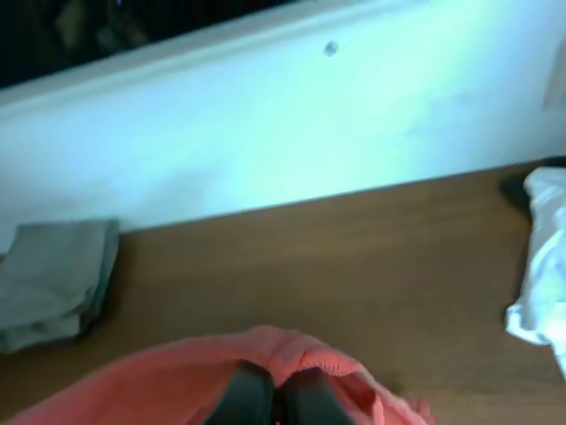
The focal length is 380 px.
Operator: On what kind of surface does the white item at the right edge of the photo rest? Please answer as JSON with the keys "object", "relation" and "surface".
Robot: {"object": "white item", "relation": "on", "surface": "brown surface"}
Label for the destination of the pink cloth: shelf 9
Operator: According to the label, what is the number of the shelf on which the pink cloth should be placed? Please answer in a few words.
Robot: Shelf 9.
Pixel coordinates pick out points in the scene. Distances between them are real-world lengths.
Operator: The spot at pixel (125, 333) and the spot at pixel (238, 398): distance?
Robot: 80.1 cm.
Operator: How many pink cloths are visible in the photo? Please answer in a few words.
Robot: One pink cloth.
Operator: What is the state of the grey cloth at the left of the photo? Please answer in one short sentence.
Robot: The grey cloth is folded.
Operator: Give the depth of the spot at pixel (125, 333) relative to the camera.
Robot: 76.7 cm.
